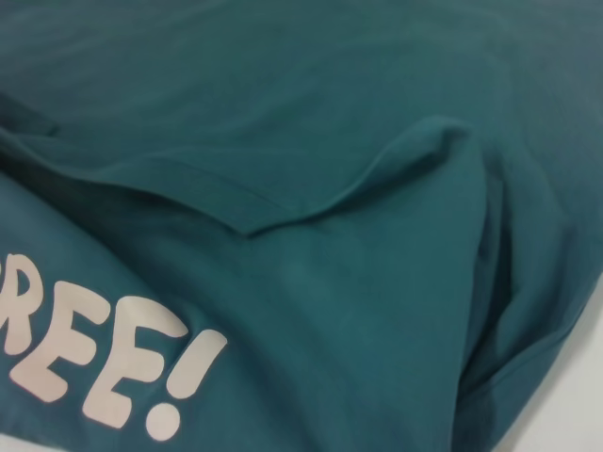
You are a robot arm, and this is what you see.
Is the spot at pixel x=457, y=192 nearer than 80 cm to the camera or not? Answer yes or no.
Yes.

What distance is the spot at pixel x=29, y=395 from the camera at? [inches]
Around 10.1 in.

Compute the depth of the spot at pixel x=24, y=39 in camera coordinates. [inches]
Around 17.9 in.

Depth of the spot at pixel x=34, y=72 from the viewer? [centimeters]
Around 42.4 cm.

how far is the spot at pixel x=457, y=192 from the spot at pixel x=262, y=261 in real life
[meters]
Around 0.118 m.

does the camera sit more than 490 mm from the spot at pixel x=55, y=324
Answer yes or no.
No.

